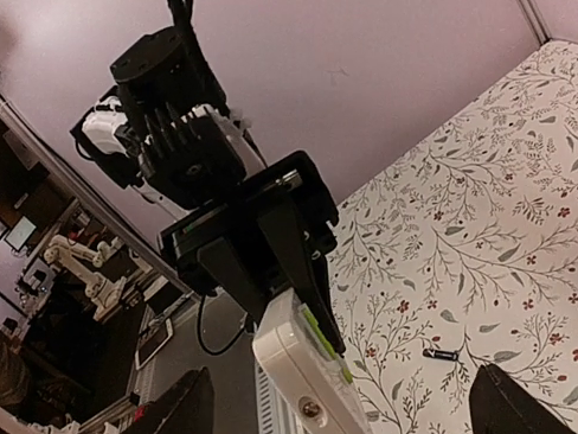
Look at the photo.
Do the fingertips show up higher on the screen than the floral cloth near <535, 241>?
No
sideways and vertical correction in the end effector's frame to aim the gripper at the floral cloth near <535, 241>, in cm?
Right: 25.3 cm and down: 17.3 cm
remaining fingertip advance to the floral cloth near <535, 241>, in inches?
12.9 in
